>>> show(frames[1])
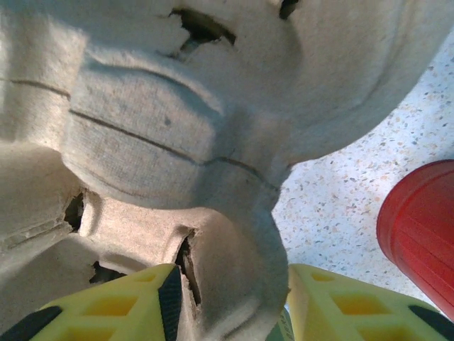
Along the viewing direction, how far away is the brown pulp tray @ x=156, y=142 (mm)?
60 mm.

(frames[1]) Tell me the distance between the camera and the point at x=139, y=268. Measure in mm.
122 mm.

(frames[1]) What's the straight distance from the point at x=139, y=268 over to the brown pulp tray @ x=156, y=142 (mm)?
82 mm.

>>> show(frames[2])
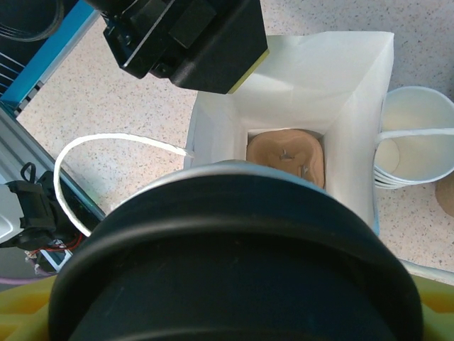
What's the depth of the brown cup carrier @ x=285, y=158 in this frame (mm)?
371 mm.

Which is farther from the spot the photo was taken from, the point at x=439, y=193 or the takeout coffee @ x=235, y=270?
The point at x=439, y=193.

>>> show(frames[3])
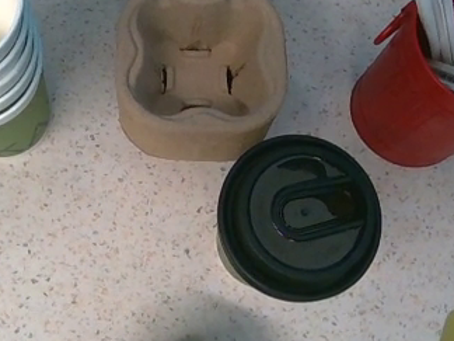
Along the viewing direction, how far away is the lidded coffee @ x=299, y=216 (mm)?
295 mm.

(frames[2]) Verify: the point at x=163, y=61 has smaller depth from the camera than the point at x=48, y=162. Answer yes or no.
Yes.

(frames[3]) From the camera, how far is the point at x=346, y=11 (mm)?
476 mm.

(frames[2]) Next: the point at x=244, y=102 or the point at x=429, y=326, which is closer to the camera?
The point at x=429, y=326.

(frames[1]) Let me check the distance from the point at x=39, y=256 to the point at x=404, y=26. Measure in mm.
137 mm.

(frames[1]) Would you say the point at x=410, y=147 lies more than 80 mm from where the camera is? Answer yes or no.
Yes.

